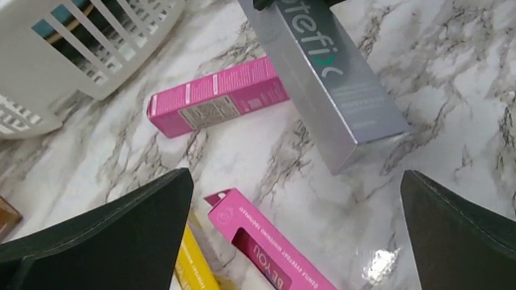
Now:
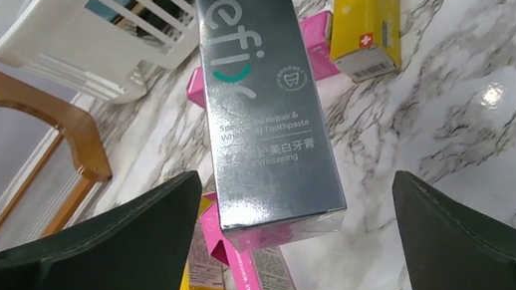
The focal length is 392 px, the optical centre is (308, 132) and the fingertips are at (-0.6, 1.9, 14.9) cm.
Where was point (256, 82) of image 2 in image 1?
[339, 65]
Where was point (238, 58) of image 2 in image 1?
[323, 51]
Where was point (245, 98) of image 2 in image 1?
[337, 74]
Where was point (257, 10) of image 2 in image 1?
[324, 23]
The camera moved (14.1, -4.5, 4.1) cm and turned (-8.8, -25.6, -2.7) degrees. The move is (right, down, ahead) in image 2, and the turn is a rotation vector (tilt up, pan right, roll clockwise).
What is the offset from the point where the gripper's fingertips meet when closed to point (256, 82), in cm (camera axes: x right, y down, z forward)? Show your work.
In image 1: (339, 65)
Lens distortion: small
Corrected for the turn = (339, 65) rotated by (8.8, 25.6, 2.7) degrees = (548, -10)
Disparity in x = 548 - 256 = 292 px
Pixels from centre = 548 - 308 = 240 px
Depth = (focal length * move right - pixels from centre * move ahead) / disparity = (392 * 14.1 - 240 * 4.1) / 292 = (5527.2 - 984) / 292 = 4543.2 / 292 = 15.6 cm
Right of the camera = (x - centre x) * depth / focal length = (256 - 308) * 15.6 / 392 = -2.1 cm
Down from the camera = (y - centre y) * depth / focal length = (82 - 132) * 15.6 / 392 = -2.0 cm
Offset = (right, down, depth) - fingertips = (-2.1, -2.0, 15.6) - (-0.6, 1.9, 14.9) = (-1.5, -3.9, 0.7) cm
Between the fingers? no
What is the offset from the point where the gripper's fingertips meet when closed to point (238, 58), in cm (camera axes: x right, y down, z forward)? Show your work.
In image 1: (323, 51)
Lens distortion: small
Corrected for the turn = (323, 51) rotated by (8.8, 25.6, 2.7) degrees = (527, -26)
Disparity in x = 527 - 238 = 289 px
Pixels from centre = 527 - 308 = 219 px
Depth = (focal length * move right - pixels from centre * move ahead) / disparity = (392 * 14.1 - 219 * 4.1) / 289 = (5527.2 - 897.9) / 289 = 4629.3 / 289 = 16.0 cm
Right of the camera = (x - centre x) * depth / focal length = (238 - 308) * 16.0 / 392 = -2.9 cm
Down from the camera = (y - centre y) * depth / focal length = (58 - 132) * 16.0 / 392 = -3.0 cm
Offset = (right, down, depth) - fingertips = (-2.9, -3.0, 16.0) - (-0.6, 1.9, 14.9) = (-2.3, -4.9, 1.1) cm
Between the fingers? no
